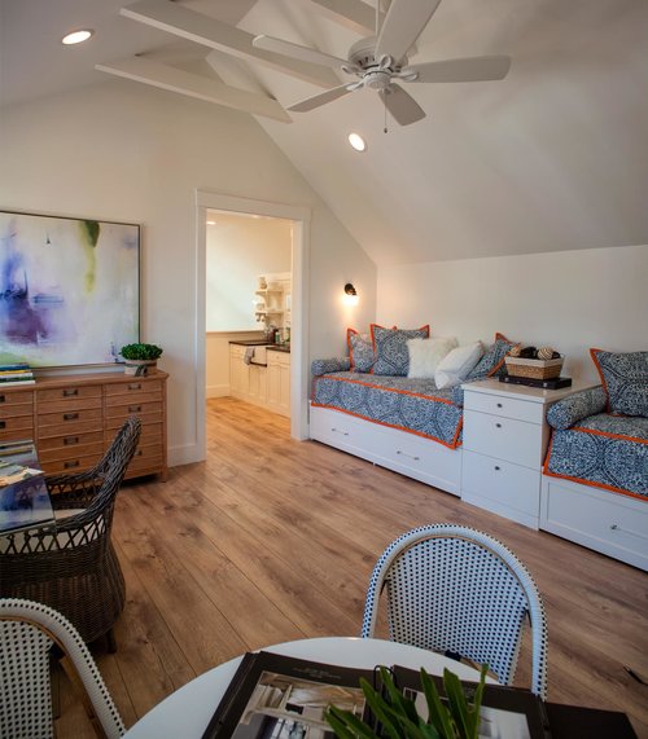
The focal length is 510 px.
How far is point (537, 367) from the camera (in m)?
3.455
